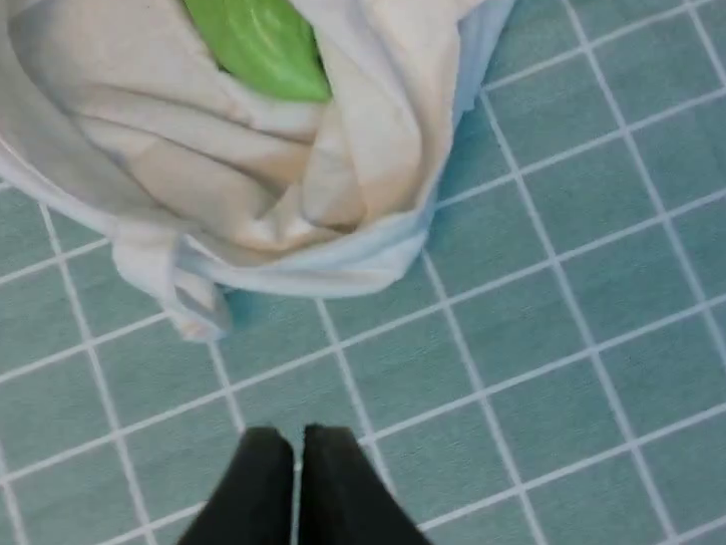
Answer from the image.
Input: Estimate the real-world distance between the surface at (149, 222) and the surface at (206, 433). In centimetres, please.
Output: Approx. 9.2 cm.
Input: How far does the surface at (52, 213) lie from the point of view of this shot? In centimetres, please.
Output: Approx. 37.4 cm.
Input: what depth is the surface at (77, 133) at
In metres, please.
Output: Approx. 0.360 m.
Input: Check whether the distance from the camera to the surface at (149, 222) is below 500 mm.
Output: Yes.
